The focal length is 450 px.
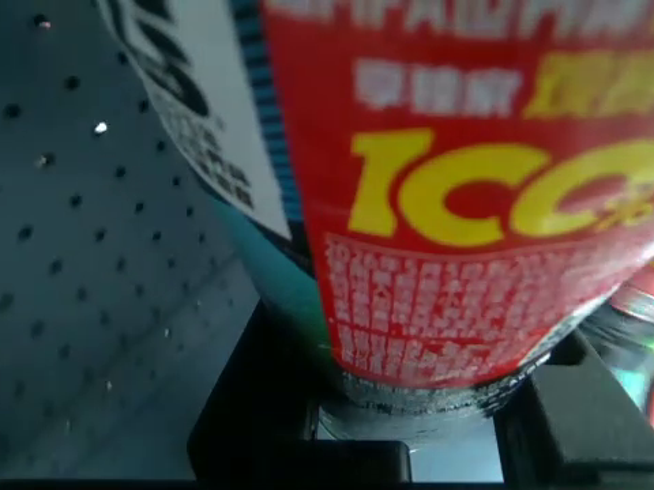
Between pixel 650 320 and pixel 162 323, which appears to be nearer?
pixel 650 320

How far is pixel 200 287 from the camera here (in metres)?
0.326

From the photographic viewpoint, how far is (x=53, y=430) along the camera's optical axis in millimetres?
277

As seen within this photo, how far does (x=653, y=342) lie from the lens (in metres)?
0.199

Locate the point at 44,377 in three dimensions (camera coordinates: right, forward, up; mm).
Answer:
(-152, 256, -72)

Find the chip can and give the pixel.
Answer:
(470,206)

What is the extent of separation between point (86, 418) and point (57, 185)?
16.1 cm

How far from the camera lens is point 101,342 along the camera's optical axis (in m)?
0.276

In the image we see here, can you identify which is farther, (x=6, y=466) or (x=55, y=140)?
(x=6, y=466)

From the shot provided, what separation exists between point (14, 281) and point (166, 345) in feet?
0.403

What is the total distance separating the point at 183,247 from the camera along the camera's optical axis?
295 mm

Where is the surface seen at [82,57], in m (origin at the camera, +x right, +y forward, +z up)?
(-0.100, 0.195, 0.077)

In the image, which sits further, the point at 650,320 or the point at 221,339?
the point at 221,339

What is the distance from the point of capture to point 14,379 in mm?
241

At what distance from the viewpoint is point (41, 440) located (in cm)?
27.3

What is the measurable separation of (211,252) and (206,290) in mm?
31

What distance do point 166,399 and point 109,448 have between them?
0.044 meters

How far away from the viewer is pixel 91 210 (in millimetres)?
232
